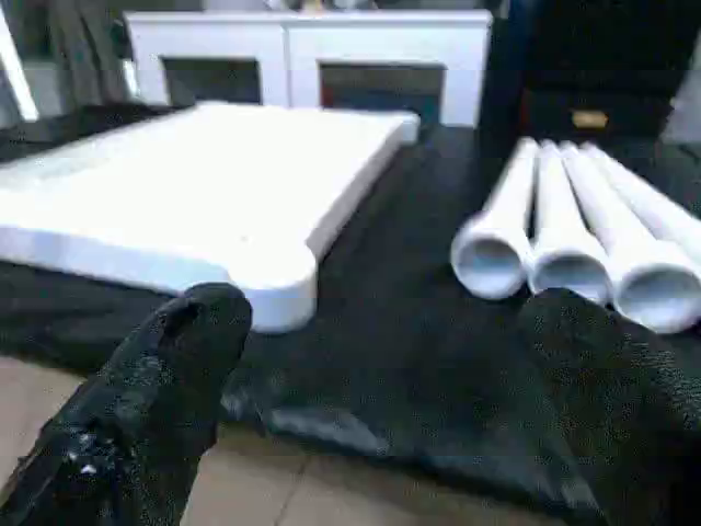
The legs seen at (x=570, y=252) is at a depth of 32.6 cm.
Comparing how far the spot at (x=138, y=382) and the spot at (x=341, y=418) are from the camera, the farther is the spot at (x=341, y=418).
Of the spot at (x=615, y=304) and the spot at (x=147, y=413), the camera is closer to the spot at (x=147, y=413).
